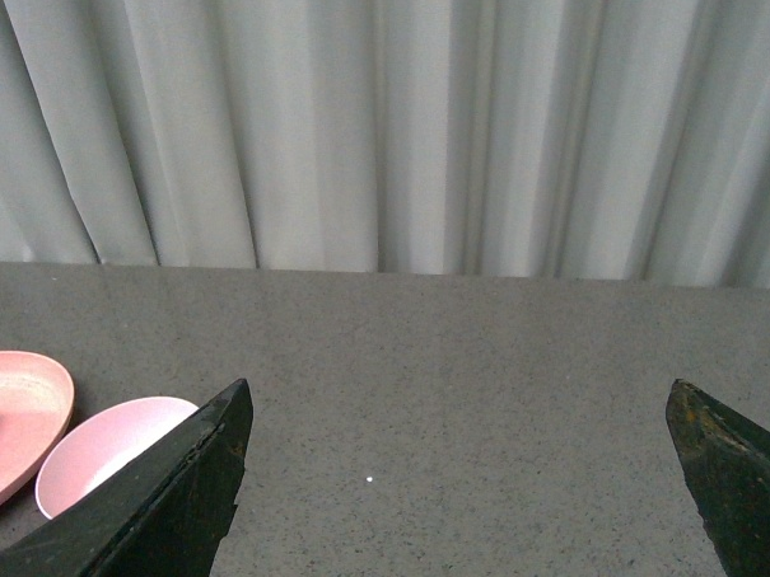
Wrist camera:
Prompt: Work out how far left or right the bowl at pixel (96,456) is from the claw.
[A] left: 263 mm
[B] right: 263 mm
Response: [A] left: 263 mm

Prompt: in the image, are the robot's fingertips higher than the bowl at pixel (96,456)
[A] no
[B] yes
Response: [B] yes

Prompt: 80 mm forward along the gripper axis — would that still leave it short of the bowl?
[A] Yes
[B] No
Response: [A] Yes

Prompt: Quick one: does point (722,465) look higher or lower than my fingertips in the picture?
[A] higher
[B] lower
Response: [B] lower

